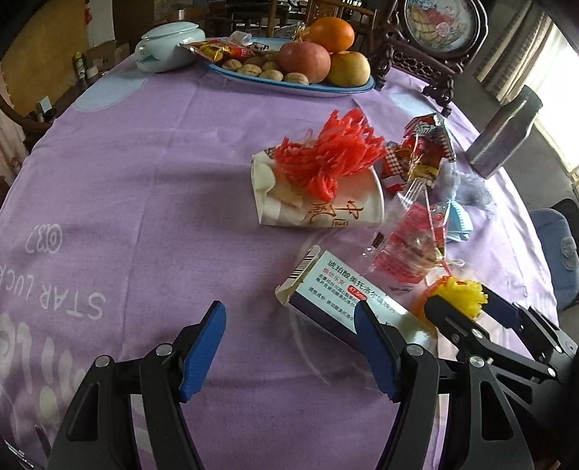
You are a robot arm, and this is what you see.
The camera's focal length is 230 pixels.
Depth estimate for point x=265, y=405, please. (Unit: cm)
I'd estimate 11 cm.
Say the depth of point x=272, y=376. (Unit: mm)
Point x=272, y=376 sits about 121 mm away.
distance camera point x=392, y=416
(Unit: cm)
Close to 11 cm.
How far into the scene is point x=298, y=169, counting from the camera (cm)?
Around 14 cm.
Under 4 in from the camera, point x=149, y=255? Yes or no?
No.
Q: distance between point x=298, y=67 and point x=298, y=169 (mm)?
244 mm or so.
